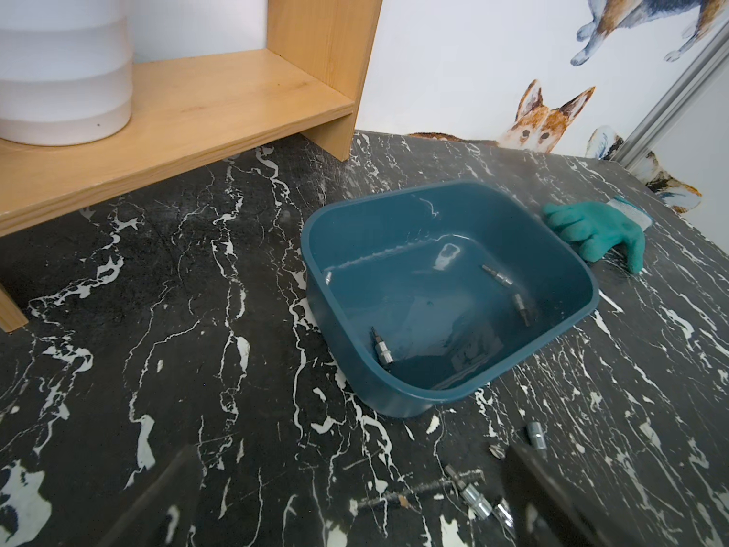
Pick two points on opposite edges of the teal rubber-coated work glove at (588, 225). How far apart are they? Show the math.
Physical size: about 13.7 cm
Edges: (543, 213), (644, 240)
Apparent size = sqrt((644 - 543)^2 + (240 - 213)^2) = 105 px
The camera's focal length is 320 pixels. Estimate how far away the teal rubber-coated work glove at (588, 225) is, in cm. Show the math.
Depth = focal length * physical size / apparent size = 320 * 13.7 / 105 = 41.8 cm
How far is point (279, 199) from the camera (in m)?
0.351
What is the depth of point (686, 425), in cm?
28.8
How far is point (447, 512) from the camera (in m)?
0.203
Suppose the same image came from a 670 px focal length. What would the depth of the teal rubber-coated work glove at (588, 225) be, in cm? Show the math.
Depth = focal length * physical size / apparent size = 670 * 13.7 / 105 = 87.4 cm
